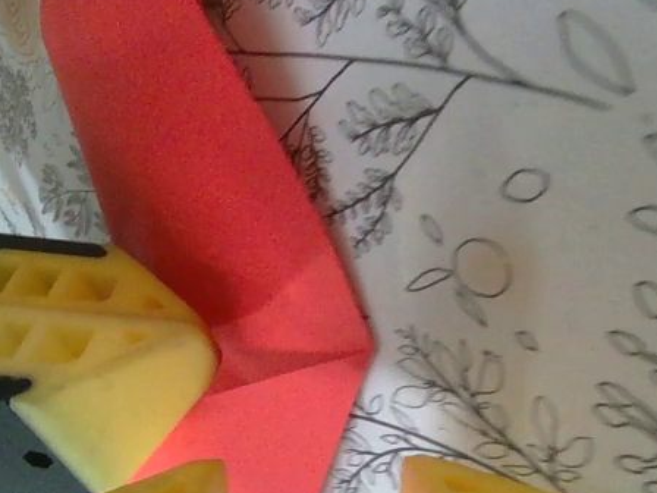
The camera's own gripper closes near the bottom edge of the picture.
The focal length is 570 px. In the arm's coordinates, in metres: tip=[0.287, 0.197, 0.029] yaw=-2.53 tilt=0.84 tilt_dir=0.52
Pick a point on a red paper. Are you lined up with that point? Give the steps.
Red paper: at (201, 191)
Where the gripper would land if lowered vertically: (393, 433)
Offset right in the image ≈ -0.042 m
Offset up in the image ≈ 0.041 m
Image right, in the arm's axes = (cos(yaw), sin(yaw)) = (cos(-2.53), sin(-2.53)) = (-0.819, -0.574)
Image up, in the arm's axes = (-sin(yaw), cos(yaw)) = (0.574, -0.819)
Move = offset right × image right + offset up × image up = -0.042 × (-0.819, -0.574) + 0.041 × (0.574, -0.819) = (0.058, -0.009) m
Target = tip + move = (0.287, 0.197) + (0.058, -0.009) = (0.345, 0.188) m
Length of the move = √(0.058² + (-0.009)²) = 0.059 m
Lined up (within 0.02 m)? 0.059 ≥ 0.02, so no
